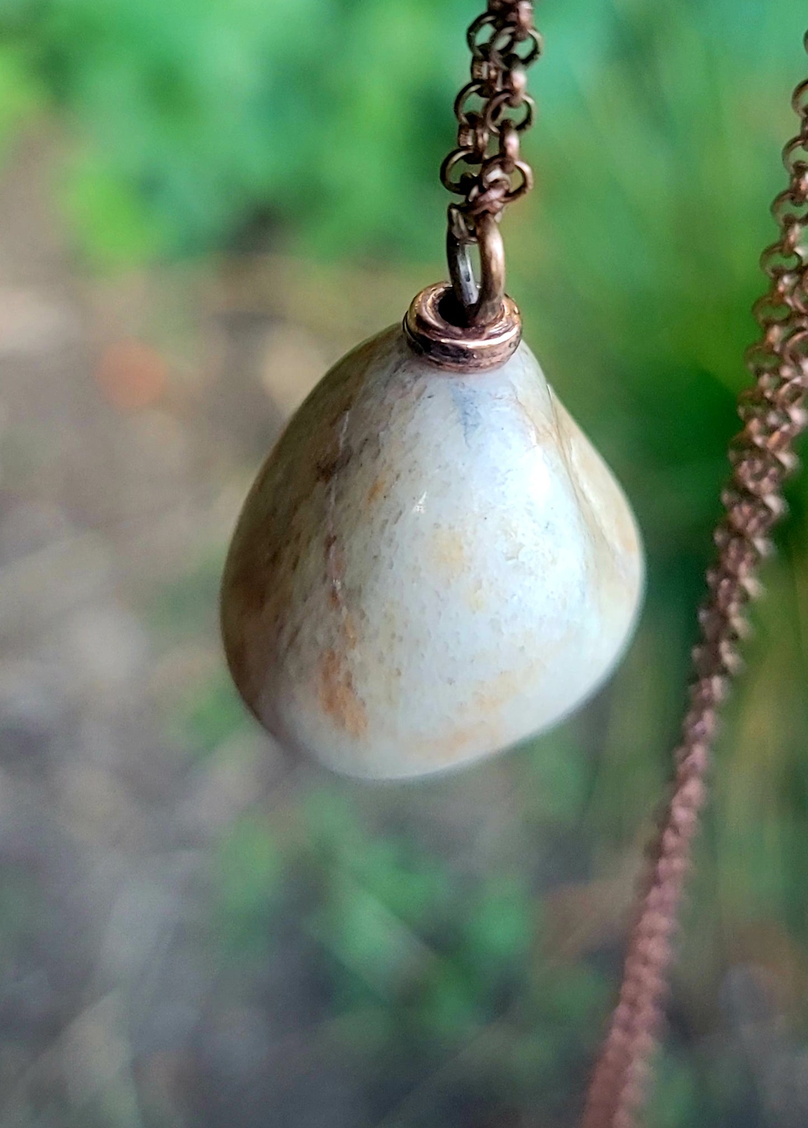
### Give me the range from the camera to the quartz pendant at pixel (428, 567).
About 76 mm.

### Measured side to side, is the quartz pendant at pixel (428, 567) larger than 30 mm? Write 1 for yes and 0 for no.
0

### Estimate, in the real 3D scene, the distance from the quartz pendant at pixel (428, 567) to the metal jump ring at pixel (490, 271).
About 14 mm.

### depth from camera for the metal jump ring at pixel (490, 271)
About 74 mm.

